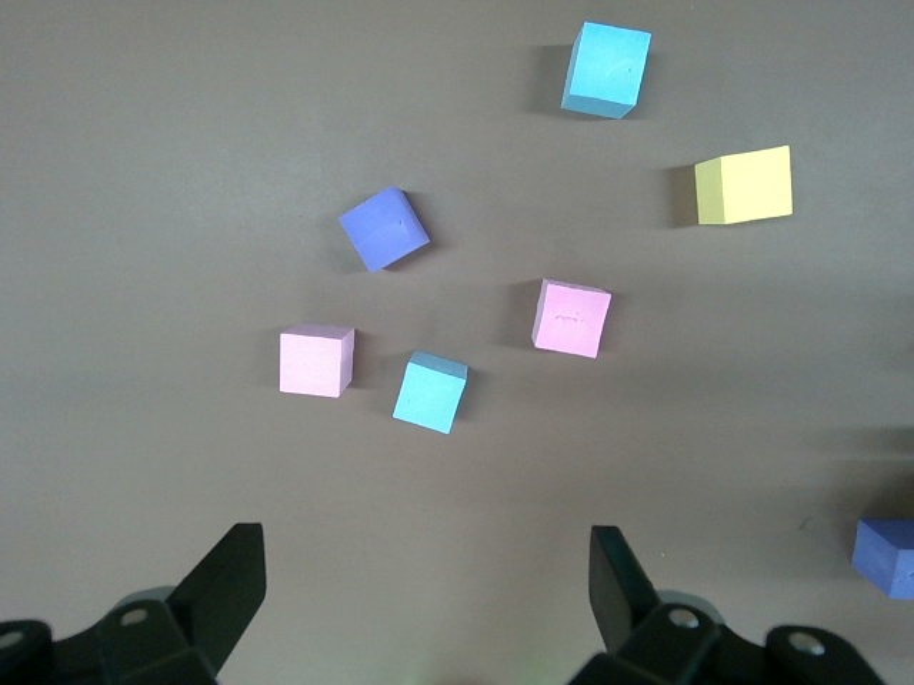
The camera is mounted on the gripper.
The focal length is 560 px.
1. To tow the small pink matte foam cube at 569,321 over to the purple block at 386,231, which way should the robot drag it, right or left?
left
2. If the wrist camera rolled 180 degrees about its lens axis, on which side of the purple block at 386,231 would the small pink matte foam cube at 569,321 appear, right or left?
left
